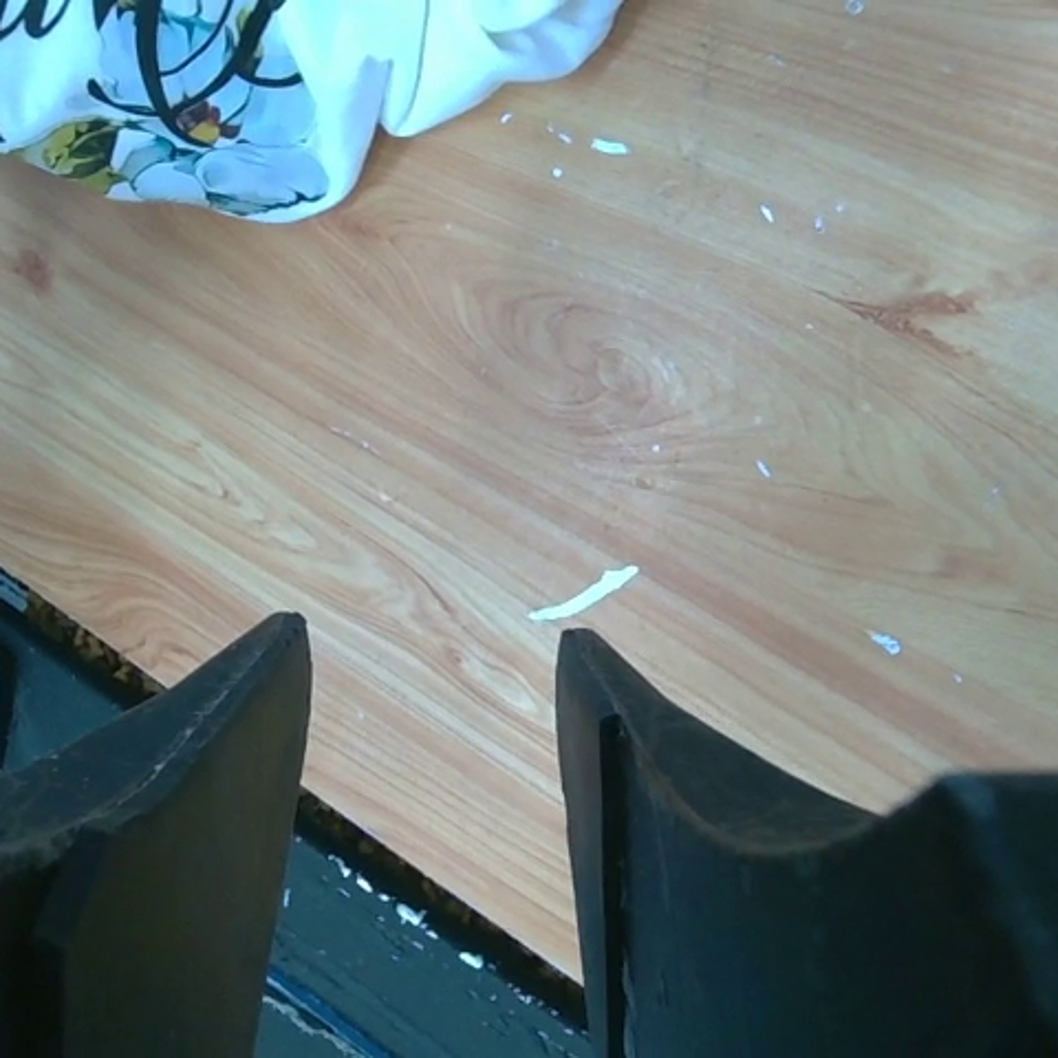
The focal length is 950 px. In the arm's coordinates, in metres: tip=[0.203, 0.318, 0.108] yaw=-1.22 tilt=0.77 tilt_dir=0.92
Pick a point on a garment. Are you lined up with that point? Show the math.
Garment: pixel (212, 104)
Where the gripper would land if lowered vertically: (627, 511)
Error right in the image ≈ -0.088 m
Error up in the image ≈ 0.094 m
Image right, in the arm's axes = (cos(yaw), sin(yaw)) = (cos(-1.22), sin(-1.22)) = (0.344, -0.939)
Image up, in the arm's axes = (-sin(yaw), cos(yaw)) = (0.939, 0.344)
Move = error right × image right + error up × image up = -0.088 × (0.344, -0.939) + 0.094 × (0.939, 0.344) = (0.058, 0.115) m
New position = tip + move = (0.203, 0.318) + (0.058, 0.115) = (0.261, 0.433) m
Distance to move = √(0.058² + 0.115²) = 0.129 m
Lined up (within 0.02 m)? 0.129 ≥ 0.02, so no
